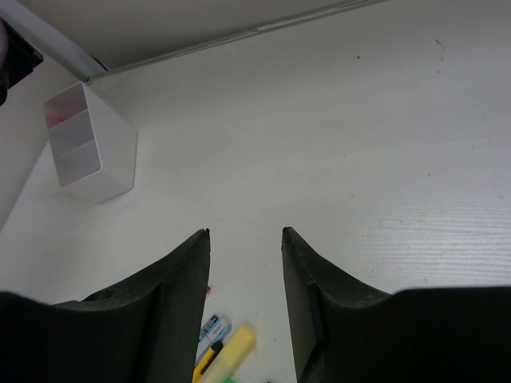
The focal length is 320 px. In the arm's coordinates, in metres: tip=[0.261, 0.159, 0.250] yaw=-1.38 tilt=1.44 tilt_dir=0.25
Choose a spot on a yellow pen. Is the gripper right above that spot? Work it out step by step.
Yellow pen: at (217, 346)
Where the gripper would land: (343, 317)
Offset right in the image: about -0.147 m
Offset up in the image: about -0.022 m
Image right, in the arm's axes = (cos(yaw), sin(yaw)) = (cos(-1.38), sin(-1.38)) = (0.190, -0.982)
Image up, in the arm's axes = (-sin(yaw), cos(yaw)) = (0.982, 0.190)
Move = offset right * image right + offset up * image up = -0.147 * (0.190, -0.982) + (-0.022) * (0.982, 0.190) = (-0.050, 0.140) m
New position = tip + move = (0.261, 0.159) + (-0.050, 0.140) = (0.211, 0.299) m
Distance to move = sqrt((-0.050)^2 + 0.140^2) = 0.149 m
Lined up (within 0.02 m)? 0.149 >= 0.02, so no
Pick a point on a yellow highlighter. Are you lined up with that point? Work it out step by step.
Yellow highlighter: at (242, 342)
Where the gripper would land: (343, 317)
Offset right in the image: about -0.111 m
Offset up in the image: about -0.020 m
Image right, in the arm's axes = (cos(yaw), sin(yaw)) = (cos(-1.38), sin(-1.38)) = (0.190, -0.982)
Image up, in the arm's axes = (-sin(yaw), cos(yaw)) = (0.982, 0.190)
Move = offset right * image right + offset up * image up = -0.111 * (0.190, -0.982) + (-0.020) * (0.982, 0.190) = (-0.041, 0.105) m
New position = tip + move = (0.261, 0.159) + (-0.041, 0.105) = (0.220, 0.264) m
Distance to move = sqrt((-0.041)^2 + 0.105^2) = 0.113 m
Lined up (within 0.02 m)? 0.113 >= 0.02, so no
